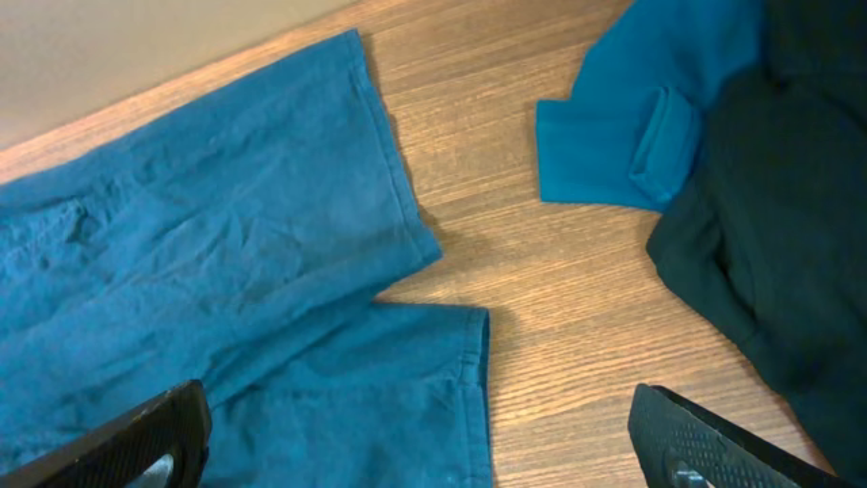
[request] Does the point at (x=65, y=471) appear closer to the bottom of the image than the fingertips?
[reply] yes
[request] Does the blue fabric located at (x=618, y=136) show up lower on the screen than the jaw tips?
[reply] no
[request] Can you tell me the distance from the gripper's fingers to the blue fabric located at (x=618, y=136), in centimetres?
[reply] 26.9
